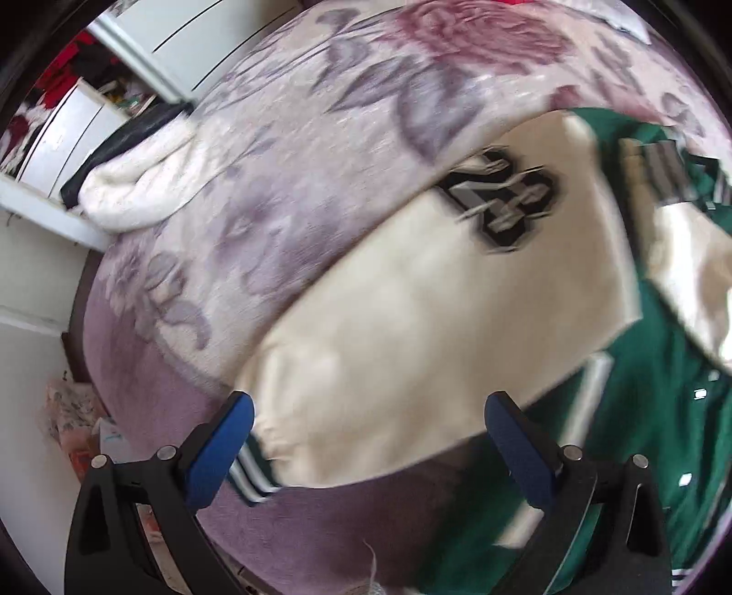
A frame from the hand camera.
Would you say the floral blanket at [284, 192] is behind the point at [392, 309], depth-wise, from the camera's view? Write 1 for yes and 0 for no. 1
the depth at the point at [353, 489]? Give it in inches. The depth is 9.2 in.
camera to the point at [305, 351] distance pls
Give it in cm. Looks like 24.2 cm.
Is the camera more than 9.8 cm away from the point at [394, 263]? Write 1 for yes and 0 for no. 1
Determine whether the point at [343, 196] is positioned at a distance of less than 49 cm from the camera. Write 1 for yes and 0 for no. 1
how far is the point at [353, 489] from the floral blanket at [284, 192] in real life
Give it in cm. Straight line: 32.0 cm.
